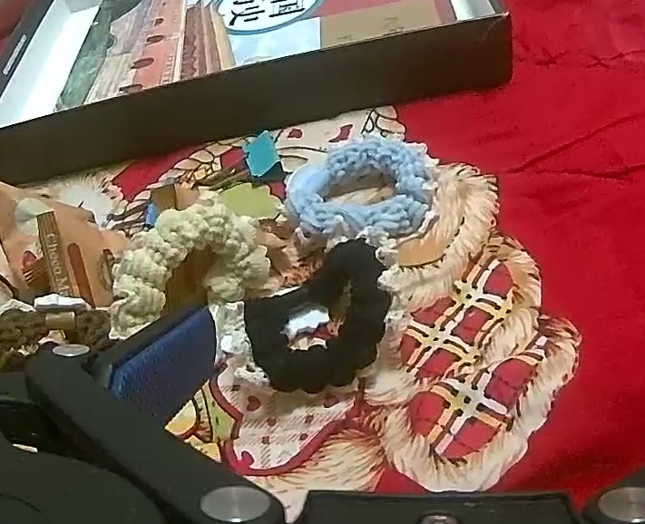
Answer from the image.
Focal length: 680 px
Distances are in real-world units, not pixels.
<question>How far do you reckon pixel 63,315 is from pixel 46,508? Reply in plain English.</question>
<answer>Just about 0.213 m.</answer>
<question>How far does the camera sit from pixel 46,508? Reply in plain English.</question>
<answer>0.059 m, roughly.</answer>
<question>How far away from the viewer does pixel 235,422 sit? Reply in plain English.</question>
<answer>0.240 m from the camera.</answer>
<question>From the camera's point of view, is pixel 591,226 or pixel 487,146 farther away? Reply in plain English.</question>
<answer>Pixel 487,146.</answer>
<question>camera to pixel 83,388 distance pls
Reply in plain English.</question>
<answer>Estimated at 0.086 m.</answer>
